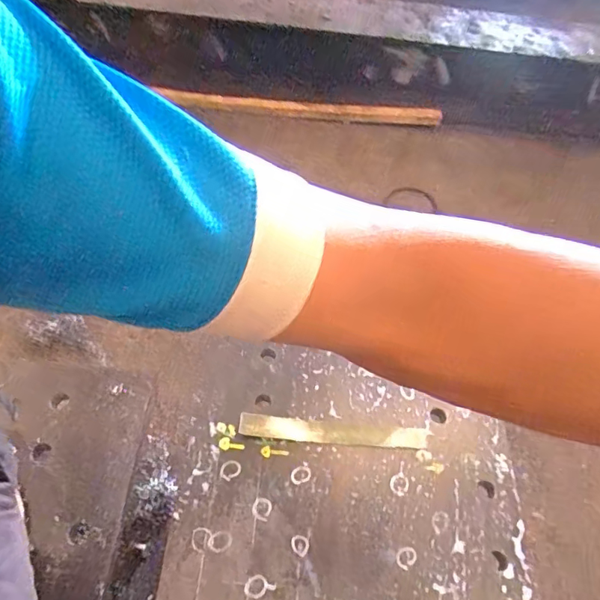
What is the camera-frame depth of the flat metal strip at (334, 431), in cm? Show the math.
Edges: (238, 425), (427, 441)
Real size across the line of sight: about 28.2 cm
Size in the image = sqrt((427 - 238)^2 + (441 - 425)^2) = 190 px
Focal length: about 480 px
Depth = focal length * real size / size in the image = 480 * 28.2 / 190 = 71.2 cm
